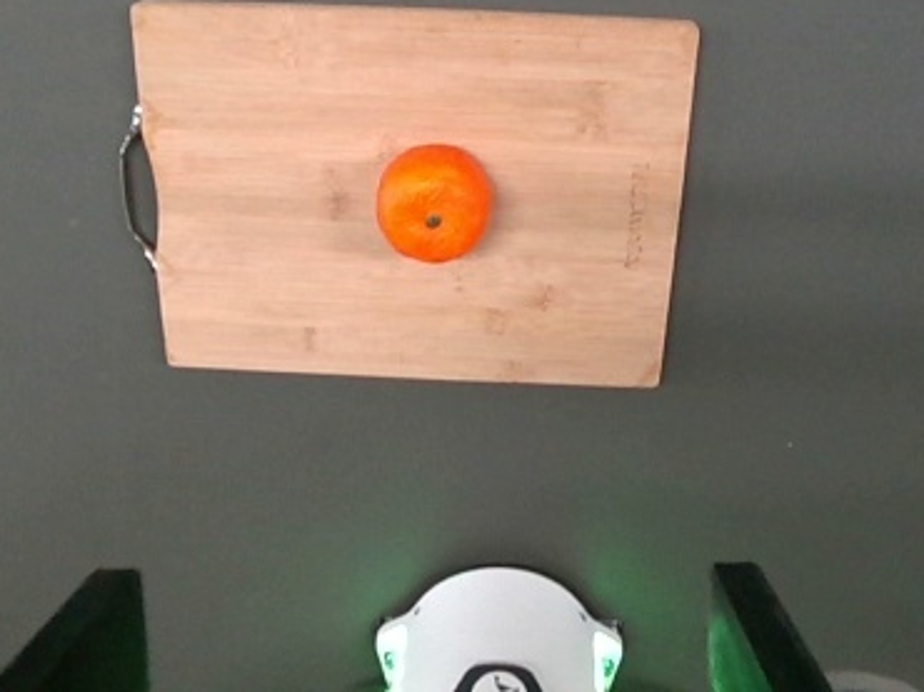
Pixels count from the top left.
1. Give the straight-line distance between the orange and the tool tip.
[A] 5 inches
[B] 3 inches
[C] 16 inches
[D] 9 inches
C
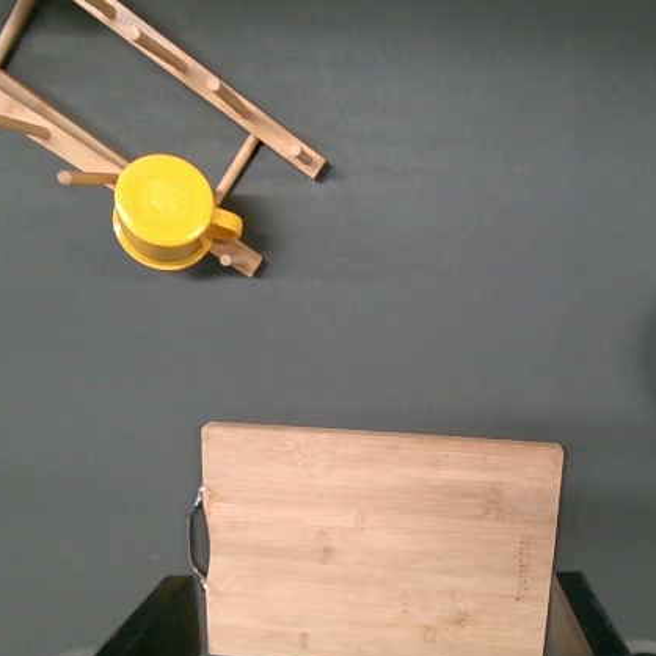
2. Give the straight-line distance between the wooden cutting board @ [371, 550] and the tool tip.
[A] 26 inches
[B] 17 inches
B
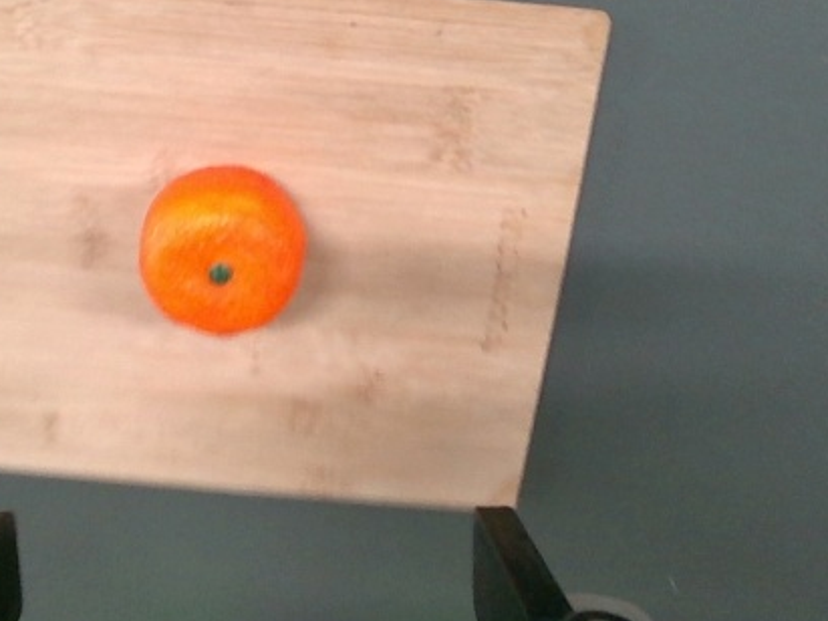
3. Give the straight-line distance between the orange and the tool tip.
[A] 4 inches
[B] 9 inches
[C] 6 inches
[D] 3 inches
C
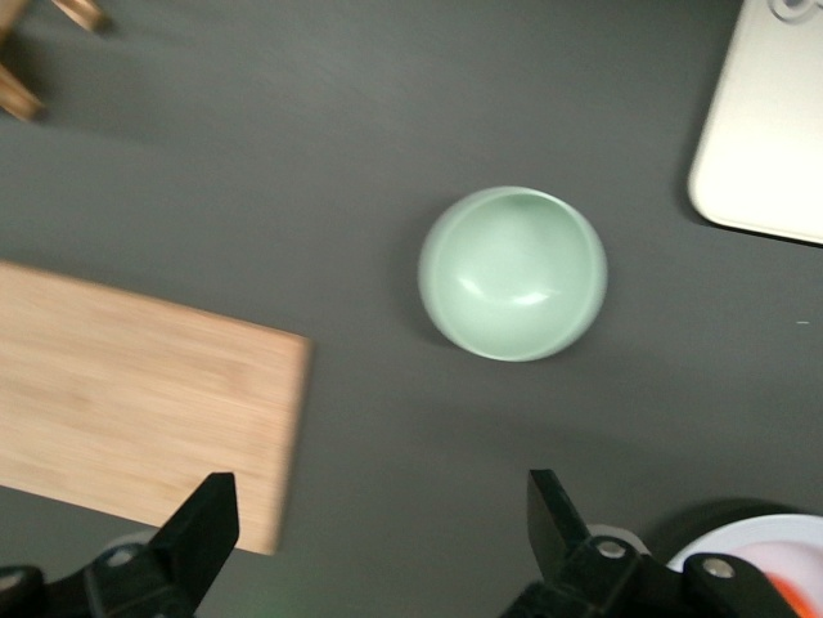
4. Give the straight-line distance between the wooden cutting board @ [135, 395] and the tool tip.
[A] 16 inches
[B] 24 inches
A
